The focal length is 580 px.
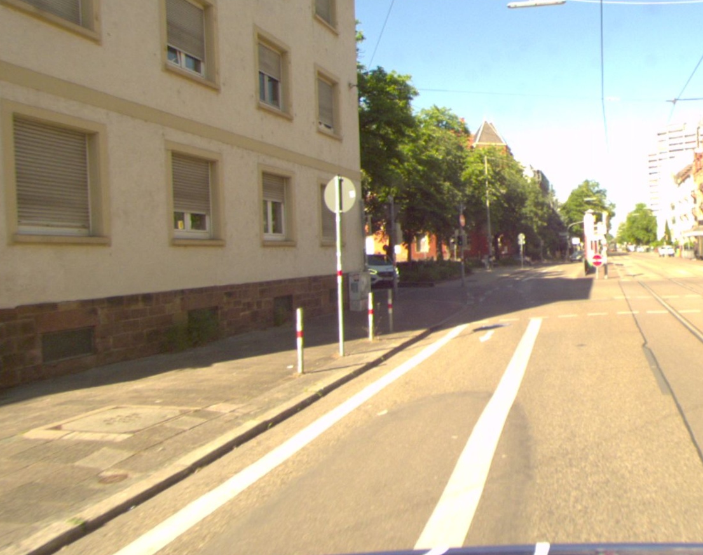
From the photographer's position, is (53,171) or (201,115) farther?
(201,115)

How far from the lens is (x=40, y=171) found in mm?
9531

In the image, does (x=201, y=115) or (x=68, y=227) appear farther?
(x=201, y=115)

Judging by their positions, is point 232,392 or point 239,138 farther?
point 239,138

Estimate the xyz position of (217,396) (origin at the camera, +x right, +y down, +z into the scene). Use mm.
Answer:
(-1489, 1491, 8339)

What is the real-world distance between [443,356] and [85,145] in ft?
20.4

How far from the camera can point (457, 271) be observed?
38303mm

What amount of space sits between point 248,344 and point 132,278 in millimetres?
2613

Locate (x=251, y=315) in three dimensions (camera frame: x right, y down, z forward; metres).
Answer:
(-1.79, 0.76, 13.35)

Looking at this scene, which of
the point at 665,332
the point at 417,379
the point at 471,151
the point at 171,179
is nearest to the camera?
the point at 417,379

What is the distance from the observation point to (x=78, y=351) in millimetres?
9884

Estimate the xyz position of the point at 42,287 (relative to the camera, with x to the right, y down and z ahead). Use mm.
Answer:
(-3738, 103, 9368)

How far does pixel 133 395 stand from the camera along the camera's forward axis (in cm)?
884

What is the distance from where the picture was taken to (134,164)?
10770mm

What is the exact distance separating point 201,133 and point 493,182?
46.9 meters

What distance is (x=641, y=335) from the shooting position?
10.3m

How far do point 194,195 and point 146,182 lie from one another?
1327mm

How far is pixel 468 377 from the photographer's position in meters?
8.15

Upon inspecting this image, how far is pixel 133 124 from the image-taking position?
1072cm

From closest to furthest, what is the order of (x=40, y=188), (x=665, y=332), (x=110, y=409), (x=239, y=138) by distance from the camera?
(x=110, y=409) < (x=40, y=188) < (x=665, y=332) < (x=239, y=138)

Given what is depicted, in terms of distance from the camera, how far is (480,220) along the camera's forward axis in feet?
183

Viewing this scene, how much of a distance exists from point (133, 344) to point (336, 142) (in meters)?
8.44

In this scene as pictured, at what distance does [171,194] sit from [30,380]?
3.87 metres
